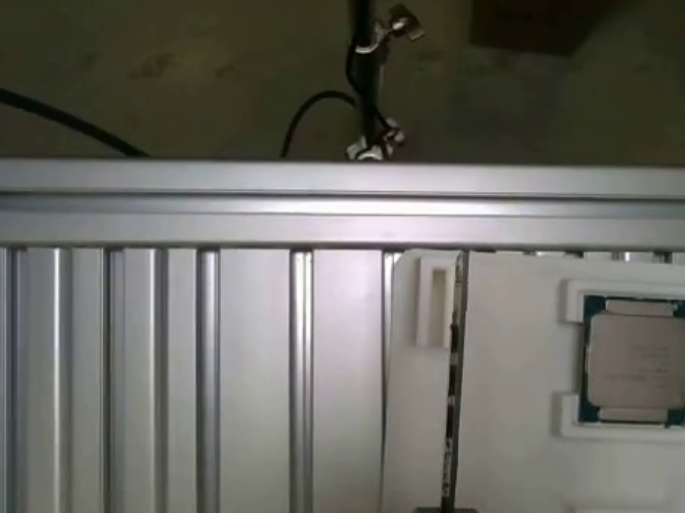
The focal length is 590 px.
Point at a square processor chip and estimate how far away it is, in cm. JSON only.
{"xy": [635, 382], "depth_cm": 23.7}
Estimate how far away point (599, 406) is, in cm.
23.7
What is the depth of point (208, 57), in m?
1.100
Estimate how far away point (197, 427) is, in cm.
24.9
